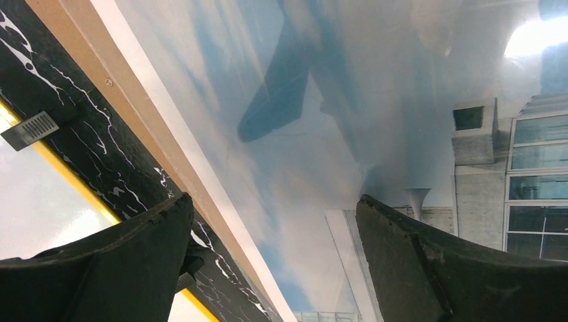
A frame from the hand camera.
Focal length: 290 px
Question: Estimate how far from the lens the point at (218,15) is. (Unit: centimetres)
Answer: 11.8 centimetres.

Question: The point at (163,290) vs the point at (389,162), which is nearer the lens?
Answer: The point at (163,290).

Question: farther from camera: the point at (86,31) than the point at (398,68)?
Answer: Yes.

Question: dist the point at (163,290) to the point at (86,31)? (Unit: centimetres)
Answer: 13.5 centimetres.

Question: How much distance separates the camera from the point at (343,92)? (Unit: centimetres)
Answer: 12.0 centimetres.

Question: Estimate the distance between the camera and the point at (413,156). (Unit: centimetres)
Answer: 12.6 centimetres.

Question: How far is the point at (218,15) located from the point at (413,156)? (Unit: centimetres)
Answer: 10.2 centimetres.

